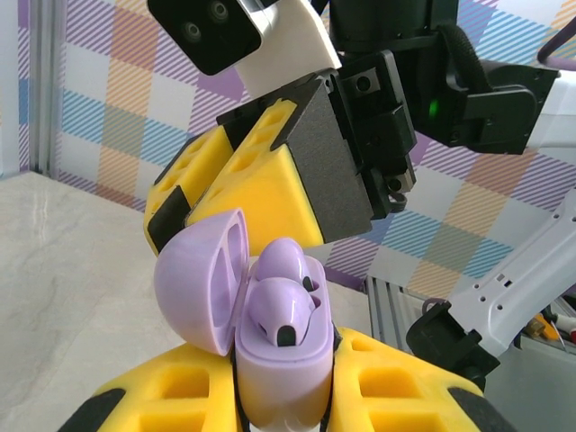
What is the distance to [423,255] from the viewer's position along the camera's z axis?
71.4 cm

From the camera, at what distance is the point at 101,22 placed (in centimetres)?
64.6

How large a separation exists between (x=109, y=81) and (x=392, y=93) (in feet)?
2.29

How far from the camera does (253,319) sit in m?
0.07

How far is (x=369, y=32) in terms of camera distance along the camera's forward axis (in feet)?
0.64

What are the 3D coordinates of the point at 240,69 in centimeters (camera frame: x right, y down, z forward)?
(-2.1, -7.4, 17.8)

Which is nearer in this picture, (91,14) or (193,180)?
(193,180)

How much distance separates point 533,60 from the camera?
1.857 feet

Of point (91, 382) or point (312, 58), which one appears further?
point (91, 382)

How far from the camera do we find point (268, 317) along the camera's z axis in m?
0.07

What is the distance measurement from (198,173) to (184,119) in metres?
0.60

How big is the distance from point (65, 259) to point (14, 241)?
0.08 meters

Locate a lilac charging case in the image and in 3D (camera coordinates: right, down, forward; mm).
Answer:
[280, 369], at (0, 27, 62)

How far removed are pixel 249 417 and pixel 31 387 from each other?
0.38 m

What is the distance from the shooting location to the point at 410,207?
0.68m

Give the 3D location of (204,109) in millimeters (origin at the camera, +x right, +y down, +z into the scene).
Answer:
(-150, -207, 676)

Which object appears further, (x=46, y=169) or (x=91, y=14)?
(x=46, y=169)

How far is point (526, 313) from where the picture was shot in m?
0.36
